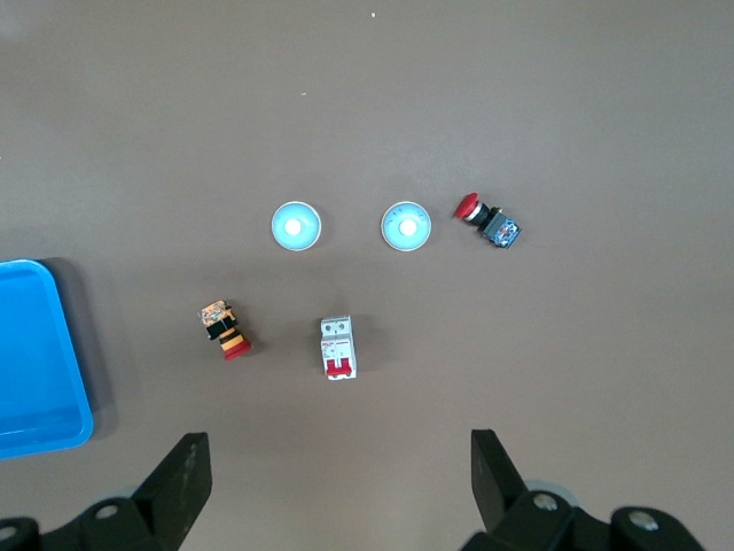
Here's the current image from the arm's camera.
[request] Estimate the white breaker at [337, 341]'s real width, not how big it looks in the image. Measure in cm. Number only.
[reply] 3.9
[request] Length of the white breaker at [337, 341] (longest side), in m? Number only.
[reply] 0.079
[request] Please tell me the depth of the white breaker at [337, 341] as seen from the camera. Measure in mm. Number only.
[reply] 546
